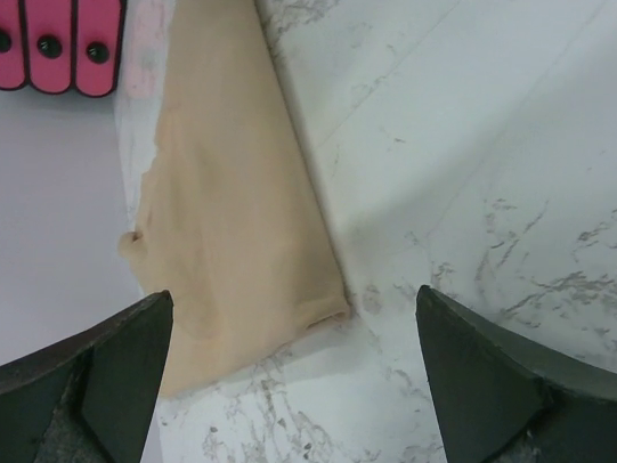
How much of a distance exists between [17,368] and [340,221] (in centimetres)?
14.8

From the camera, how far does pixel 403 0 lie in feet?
0.546

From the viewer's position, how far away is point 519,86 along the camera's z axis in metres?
0.129

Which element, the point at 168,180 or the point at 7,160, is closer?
the point at 168,180

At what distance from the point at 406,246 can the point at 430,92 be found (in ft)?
0.185

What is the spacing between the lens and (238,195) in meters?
0.252

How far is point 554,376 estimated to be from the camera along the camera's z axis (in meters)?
0.075

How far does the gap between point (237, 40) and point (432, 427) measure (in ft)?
0.706

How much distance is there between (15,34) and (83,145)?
0.179m

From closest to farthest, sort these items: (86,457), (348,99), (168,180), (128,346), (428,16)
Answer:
(86,457), (128,346), (428,16), (348,99), (168,180)

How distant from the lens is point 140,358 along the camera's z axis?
0.115m

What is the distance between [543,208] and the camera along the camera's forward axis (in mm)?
125

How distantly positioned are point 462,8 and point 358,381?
0.506ft

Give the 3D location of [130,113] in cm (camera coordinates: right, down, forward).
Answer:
(-24.9, -16.5, 62.2)

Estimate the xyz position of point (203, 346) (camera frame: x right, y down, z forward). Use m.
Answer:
(-0.084, 0.092, 0.353)

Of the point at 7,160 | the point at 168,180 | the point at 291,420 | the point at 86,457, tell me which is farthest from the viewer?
the point at 7,160

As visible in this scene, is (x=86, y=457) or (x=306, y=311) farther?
(x=306, y=311)

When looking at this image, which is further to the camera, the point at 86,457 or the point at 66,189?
the point at 66,189

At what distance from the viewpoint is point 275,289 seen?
0.206 meters

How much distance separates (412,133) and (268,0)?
14.4 centimetres

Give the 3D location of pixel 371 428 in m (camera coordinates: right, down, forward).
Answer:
(0.028, 0.088, 0.198)

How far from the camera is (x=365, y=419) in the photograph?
201 mm

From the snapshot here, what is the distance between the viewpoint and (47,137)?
67.9 cm
